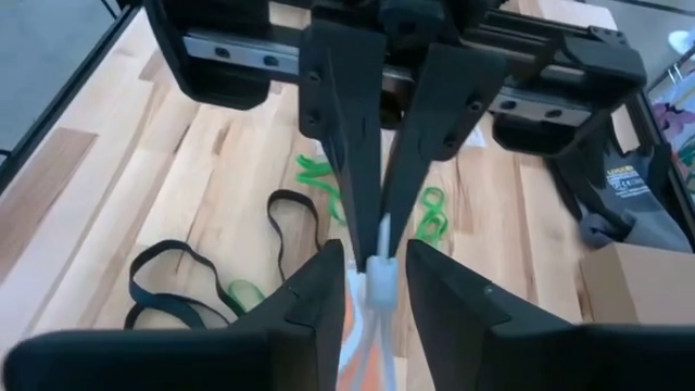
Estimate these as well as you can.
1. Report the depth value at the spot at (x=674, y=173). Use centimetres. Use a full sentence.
The spot at (x=674, y=173) appears at a camera distance of 43.1 centimetres.
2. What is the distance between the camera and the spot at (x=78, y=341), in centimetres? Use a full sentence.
The spot at (x=78, y=341) lies at roughly 3.5 centimetres from the camera.
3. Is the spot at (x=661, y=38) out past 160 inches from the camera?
No.
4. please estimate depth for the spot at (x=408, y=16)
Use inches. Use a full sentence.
The spot at (x=408, y=16) has a depth from the camera of 5.2 inches.
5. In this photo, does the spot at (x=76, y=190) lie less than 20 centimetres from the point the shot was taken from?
No.
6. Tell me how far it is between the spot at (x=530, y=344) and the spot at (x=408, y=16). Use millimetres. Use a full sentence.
Measured in 3D, the distance from the spot at (x=530, y=344) to the spot at (x=408, y=16) is 122 millimetres.
